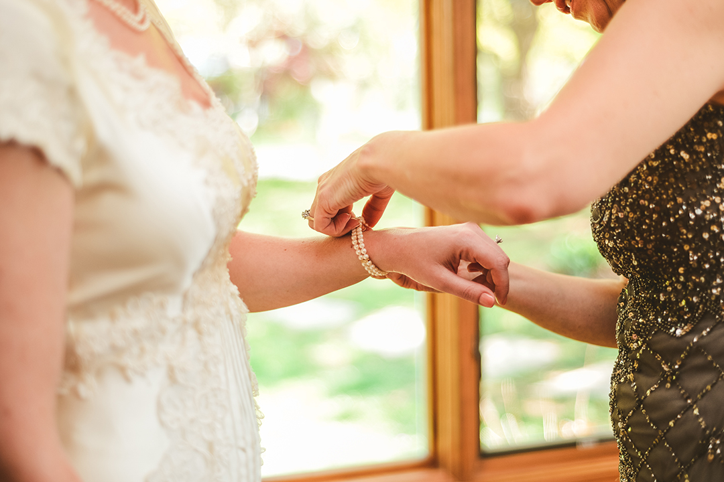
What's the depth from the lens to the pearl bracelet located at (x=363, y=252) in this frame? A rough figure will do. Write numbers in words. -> Sixty-nine centimetres.
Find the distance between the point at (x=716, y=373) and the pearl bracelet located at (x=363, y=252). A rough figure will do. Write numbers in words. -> Thirty-one centimetres.
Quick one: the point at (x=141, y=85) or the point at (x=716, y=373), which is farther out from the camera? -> The point at (x=716, y=373).
